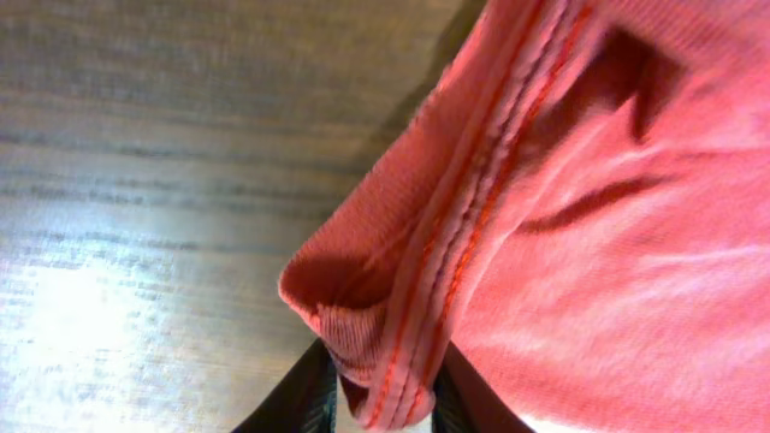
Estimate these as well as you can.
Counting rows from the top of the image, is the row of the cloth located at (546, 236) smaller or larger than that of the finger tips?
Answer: Smaller
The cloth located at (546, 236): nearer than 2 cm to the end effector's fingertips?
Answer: Nope
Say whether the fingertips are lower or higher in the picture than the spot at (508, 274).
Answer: Lower
